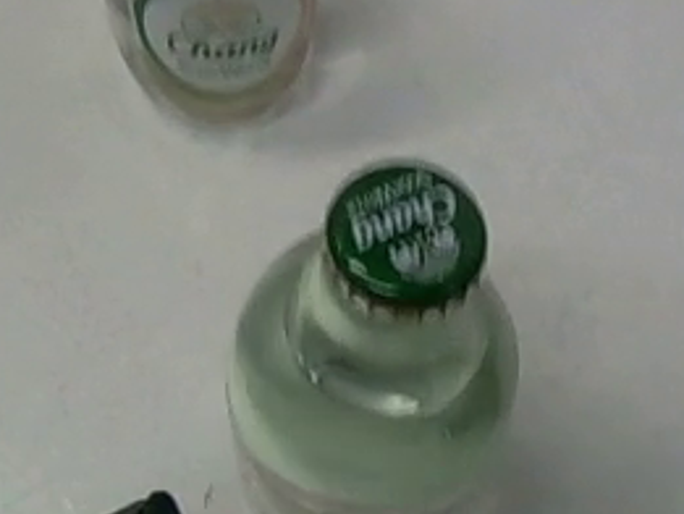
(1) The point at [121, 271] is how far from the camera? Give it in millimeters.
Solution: 350 millimeters.
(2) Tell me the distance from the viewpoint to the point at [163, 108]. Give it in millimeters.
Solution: 369 millimeters.
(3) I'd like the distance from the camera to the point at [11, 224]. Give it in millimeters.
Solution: 355 millimeters.
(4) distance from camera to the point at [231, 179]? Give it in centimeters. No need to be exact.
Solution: 37 centimeters.
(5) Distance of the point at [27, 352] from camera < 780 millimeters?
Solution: Yes.
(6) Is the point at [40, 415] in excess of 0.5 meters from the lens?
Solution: No.
